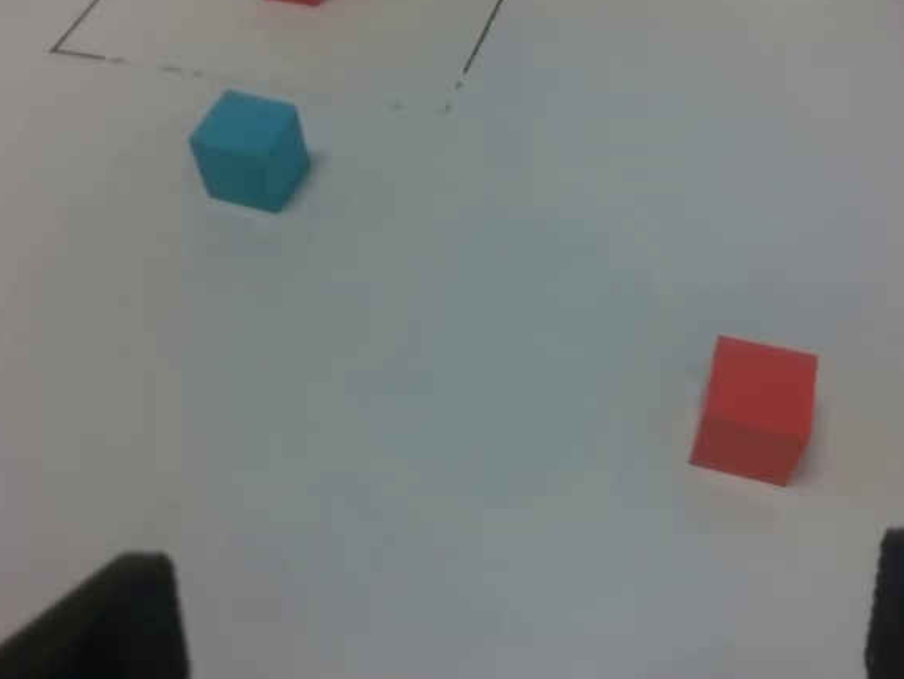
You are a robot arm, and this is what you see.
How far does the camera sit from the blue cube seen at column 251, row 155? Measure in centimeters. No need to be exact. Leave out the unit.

47

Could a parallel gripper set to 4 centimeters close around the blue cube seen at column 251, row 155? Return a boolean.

False

